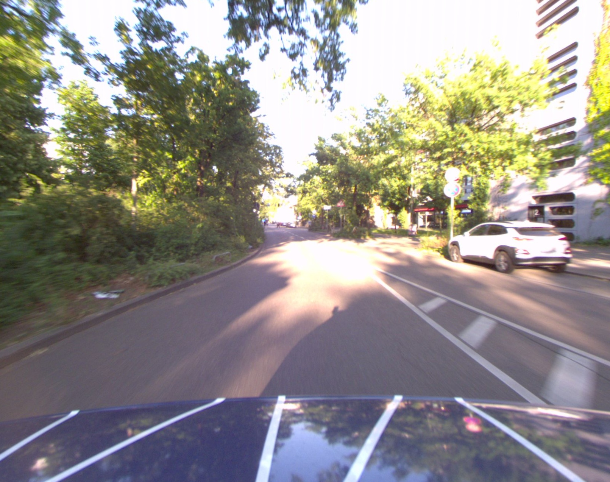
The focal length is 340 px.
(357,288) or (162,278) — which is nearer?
(162,278)

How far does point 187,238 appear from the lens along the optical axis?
428 inches

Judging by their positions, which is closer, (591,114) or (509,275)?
(509,275)

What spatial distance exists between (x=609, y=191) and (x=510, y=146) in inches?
371

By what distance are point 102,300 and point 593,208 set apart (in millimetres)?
22893

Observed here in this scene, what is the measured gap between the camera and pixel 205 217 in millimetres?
13761

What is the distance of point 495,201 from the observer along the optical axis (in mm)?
26619

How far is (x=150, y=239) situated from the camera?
989 cm

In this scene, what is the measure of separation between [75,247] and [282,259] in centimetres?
862

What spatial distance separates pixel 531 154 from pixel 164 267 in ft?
47.9

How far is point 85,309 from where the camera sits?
582 cm

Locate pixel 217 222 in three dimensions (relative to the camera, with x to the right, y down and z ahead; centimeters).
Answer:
(-388, -81, 1476)

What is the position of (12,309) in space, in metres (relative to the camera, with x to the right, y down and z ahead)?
(-4.17, 0.97, 4.67)

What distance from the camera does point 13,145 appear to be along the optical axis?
53.0 feet

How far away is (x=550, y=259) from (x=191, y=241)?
35.8 feet

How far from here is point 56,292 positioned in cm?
587

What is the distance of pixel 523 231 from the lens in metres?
10.5

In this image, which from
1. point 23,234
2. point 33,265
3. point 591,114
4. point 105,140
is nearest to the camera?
point 33,265

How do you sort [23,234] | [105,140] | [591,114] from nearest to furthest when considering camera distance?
1. [23,234]
2. [105,140]
3. [591,114]

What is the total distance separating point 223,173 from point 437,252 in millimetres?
15465

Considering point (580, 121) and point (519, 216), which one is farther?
point (519, 216)

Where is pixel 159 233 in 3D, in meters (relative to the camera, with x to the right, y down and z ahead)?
(-4.50, -0.22, 10.28)

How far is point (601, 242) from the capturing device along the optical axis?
1860 centimetres
